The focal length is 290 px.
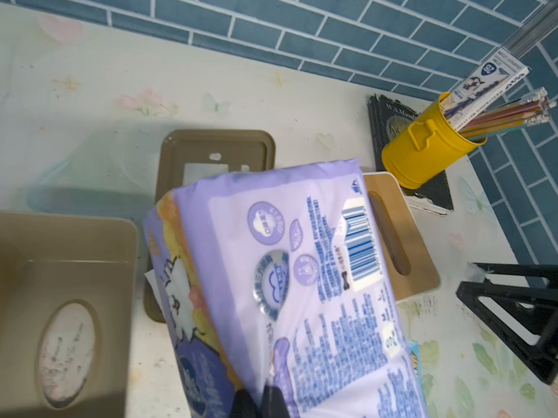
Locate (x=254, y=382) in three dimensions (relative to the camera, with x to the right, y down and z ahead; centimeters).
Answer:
(-0.7, 4.7, 7.9)

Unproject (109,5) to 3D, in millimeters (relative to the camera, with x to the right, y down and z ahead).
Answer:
(-259, -288, 440)

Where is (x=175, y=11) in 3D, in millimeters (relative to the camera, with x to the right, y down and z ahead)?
(-167, -294, 470)

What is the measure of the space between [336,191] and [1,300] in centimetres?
30.4

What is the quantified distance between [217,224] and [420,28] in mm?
680

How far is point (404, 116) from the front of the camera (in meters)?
0.62

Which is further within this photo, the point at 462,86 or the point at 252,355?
the point at 462,86

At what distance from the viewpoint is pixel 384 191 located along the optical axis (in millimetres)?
439

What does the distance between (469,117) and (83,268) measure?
21.61 inches

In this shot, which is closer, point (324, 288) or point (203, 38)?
point (324, 288)

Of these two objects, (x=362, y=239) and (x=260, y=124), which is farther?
(x=260, y=124)

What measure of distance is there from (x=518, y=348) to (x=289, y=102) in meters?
0.44

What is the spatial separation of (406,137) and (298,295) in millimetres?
445

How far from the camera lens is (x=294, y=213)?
0.370 ft

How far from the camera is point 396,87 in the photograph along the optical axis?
0.72 m

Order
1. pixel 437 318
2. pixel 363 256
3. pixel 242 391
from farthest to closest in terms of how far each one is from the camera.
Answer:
1. pixel 437 318
2. pixel 363 256
3. pixel 242 391

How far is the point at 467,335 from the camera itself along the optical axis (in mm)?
466

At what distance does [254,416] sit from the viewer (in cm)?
7.6

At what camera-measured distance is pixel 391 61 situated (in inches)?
25.80

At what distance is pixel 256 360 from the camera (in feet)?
0.27

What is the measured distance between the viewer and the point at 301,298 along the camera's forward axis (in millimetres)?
103

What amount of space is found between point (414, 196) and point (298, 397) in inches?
19.82

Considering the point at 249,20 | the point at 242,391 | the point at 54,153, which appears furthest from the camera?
the point at 249,20
